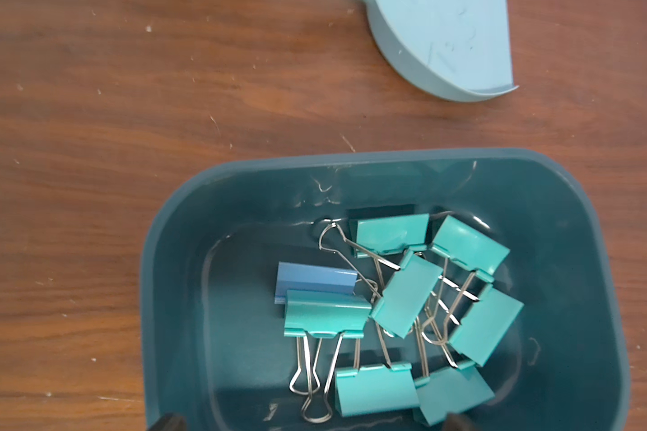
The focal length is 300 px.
If the image were flipped horizontally, which would be further left, the teal clip at (x=461, y=244) or the blue clip at (x=296, y=276)?
[a] the teal clip
[b] the blue clip
[a]
If the image is turned a quarter turn clockwise, does the blue clip at (x=296, y=276) end up higher or lower than the teal clip at (x=461, y=244)?
[a] higher
[b] lower
[a]
